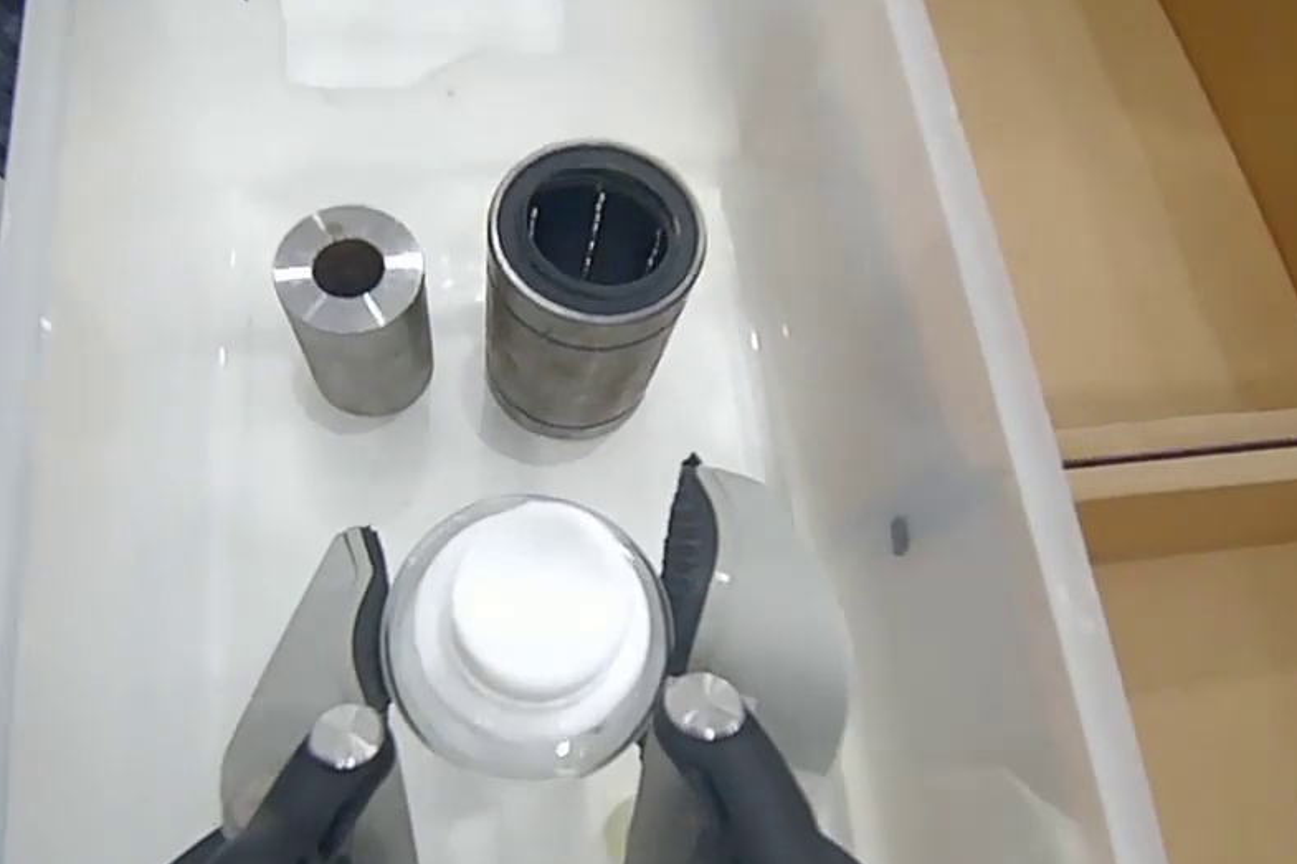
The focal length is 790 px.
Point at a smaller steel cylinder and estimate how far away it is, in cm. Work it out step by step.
Position in the image: (352, 309)
Edges: (322, 210), (405, 409)
Span in pixels = sqrt((405 - 322)**2 + (409 - 210)**2) = 216 px
True span ~ 5.9 cm
Distance = focal length * true span / span in pixels = 790 * 5.9 / 216 = 21.6 cm
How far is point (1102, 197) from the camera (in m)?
0.28
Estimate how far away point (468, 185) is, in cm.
26.8
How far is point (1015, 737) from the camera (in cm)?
15.1
